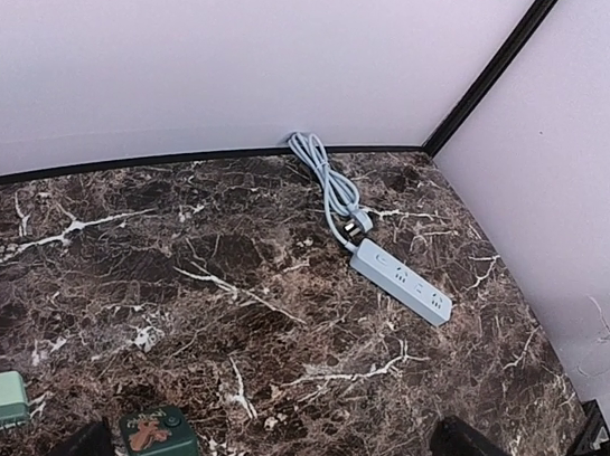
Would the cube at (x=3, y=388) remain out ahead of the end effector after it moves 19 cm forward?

No

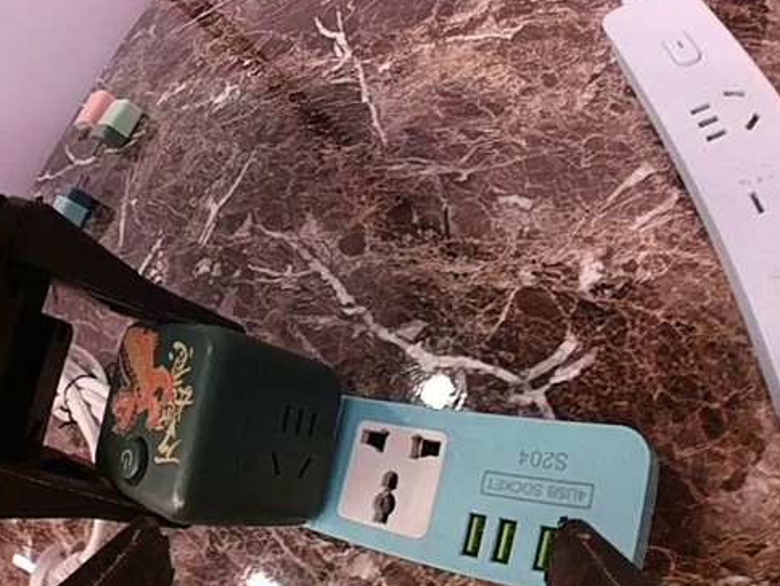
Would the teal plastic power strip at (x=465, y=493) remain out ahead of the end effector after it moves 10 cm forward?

No

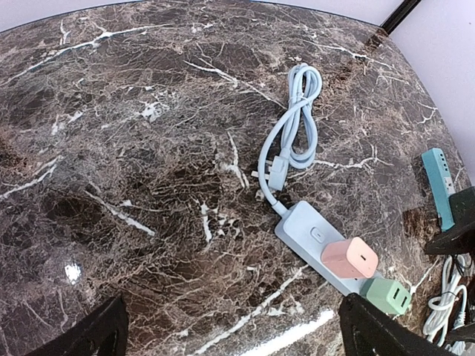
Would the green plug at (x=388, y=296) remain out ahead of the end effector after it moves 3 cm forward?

Yes

